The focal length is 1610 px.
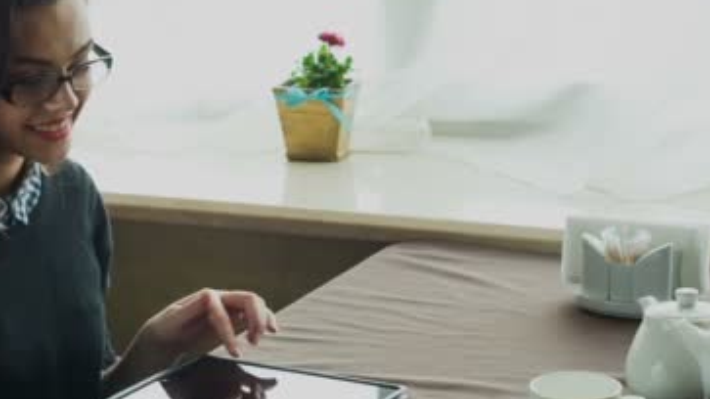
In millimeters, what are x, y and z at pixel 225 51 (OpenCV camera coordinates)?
(-209, -240, 2608)

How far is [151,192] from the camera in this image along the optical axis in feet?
7.65

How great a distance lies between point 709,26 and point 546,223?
42cm

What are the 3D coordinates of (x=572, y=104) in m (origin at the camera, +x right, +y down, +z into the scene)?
(0.33, -0.14, 2.47)

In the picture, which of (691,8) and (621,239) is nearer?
(621,239)

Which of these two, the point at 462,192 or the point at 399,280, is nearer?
the point at 399,280

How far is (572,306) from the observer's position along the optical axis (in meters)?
1.85

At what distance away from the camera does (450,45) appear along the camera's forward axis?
2486mm

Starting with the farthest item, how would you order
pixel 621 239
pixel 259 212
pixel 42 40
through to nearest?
pixel 259 212 > pixel 621 239 > pixel 42 40

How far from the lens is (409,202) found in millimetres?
2235

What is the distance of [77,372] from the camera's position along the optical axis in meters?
1.76

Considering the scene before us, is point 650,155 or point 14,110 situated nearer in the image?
point 14,110

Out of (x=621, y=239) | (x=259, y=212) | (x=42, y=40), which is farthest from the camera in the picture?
(x=259, y=212)

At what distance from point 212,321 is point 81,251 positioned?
202 millimetres

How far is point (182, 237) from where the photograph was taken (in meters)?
2.35

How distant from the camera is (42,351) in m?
1.69

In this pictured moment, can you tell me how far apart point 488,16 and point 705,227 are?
72cm

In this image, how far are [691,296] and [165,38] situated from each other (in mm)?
1296

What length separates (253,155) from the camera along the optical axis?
257 cm

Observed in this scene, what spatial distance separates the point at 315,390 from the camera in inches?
60.2

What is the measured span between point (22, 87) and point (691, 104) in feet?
3.64

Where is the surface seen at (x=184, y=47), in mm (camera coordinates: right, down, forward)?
(-279, -248, 2627)

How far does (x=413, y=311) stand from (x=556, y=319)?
0.16 meters
